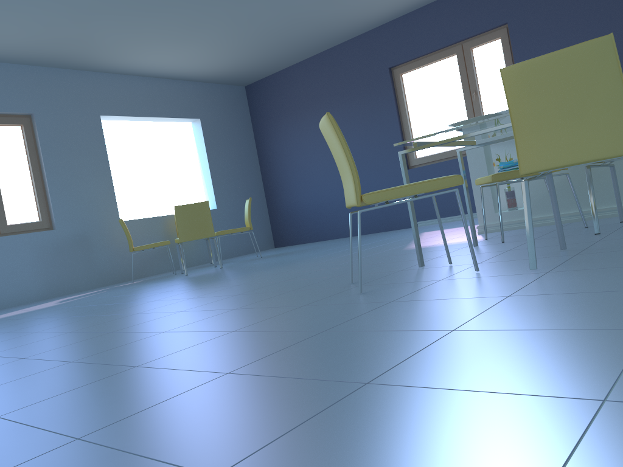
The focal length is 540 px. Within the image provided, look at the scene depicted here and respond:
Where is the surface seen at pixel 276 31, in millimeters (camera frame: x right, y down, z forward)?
(-399, -2298, 6147)

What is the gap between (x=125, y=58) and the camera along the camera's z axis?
20.1 ft

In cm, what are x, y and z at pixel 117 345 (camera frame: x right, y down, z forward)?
(-69, 39, 190)

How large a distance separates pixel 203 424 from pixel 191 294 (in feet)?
7.92

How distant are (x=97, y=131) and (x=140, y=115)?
0.65 metres

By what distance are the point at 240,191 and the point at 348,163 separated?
5.94m

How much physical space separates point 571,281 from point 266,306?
1135mm

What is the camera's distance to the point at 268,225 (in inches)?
323

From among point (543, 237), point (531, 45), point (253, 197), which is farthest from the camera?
point (253, 197)

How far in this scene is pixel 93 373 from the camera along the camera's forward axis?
58.7 inches

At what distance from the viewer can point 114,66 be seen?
20.7 ft

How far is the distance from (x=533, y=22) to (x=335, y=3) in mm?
2024

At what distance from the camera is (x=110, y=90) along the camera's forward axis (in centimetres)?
648

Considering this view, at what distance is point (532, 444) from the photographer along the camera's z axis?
25.0 inches

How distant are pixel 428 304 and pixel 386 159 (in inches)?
210

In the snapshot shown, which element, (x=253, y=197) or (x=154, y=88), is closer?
(x=154, y=88)

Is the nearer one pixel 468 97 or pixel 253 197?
pixel 468 97

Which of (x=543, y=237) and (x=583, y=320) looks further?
(x=543, y=237)

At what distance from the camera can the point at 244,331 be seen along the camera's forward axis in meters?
1.72

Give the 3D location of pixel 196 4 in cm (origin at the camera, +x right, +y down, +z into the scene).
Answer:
(-108, -215, 506)

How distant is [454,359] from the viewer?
102 cm

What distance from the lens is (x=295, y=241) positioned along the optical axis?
794 centimetres

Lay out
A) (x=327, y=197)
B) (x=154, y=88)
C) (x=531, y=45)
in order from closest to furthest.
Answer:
(x=531, y=45) → (x=154, y=88) → (x=327, y=197)
